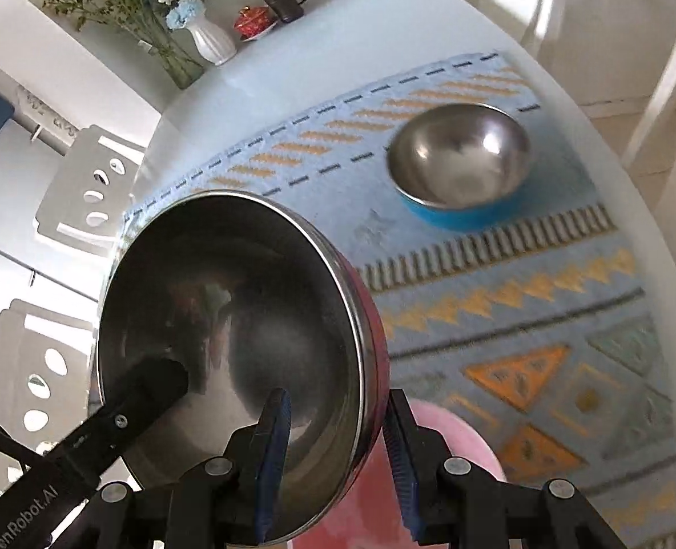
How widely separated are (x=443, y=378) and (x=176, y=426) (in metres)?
0.19

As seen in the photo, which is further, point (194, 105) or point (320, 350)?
point (194, 105)

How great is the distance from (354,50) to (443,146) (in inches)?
14.60

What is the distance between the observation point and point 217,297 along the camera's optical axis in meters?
0.14

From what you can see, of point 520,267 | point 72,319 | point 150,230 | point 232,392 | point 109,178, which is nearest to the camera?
point 150,230

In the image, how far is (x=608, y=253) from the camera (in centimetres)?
22.2

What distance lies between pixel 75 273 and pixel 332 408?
126.7cm

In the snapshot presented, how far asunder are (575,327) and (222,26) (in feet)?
3.29

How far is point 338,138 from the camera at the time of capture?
1.362 ft

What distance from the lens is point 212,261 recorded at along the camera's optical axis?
0.455 ft

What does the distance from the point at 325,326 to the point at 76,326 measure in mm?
653

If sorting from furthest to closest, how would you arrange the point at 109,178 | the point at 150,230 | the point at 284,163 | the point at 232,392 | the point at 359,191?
the point at 109,178 > the point at 284,163 > the point at 359,191 > the point at 232,392 > the point at 150,230

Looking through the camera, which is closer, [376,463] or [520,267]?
[376,463]

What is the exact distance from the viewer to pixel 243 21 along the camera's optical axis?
0.71 meters

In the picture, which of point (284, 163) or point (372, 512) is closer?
point (372, 512)

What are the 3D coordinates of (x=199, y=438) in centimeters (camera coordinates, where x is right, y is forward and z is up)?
(-6.4, 14.0, -7.4)

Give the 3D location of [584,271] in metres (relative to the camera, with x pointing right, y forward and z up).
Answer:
(0.193, 0.227, 0.007)

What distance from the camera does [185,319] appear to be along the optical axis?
0.14 m

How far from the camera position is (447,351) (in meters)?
0.25

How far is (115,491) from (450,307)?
252 mm

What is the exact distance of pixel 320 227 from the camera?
360 mm

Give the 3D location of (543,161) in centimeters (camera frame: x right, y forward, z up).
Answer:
(19.4, 28.1, 11.2)

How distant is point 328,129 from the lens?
1.419ft
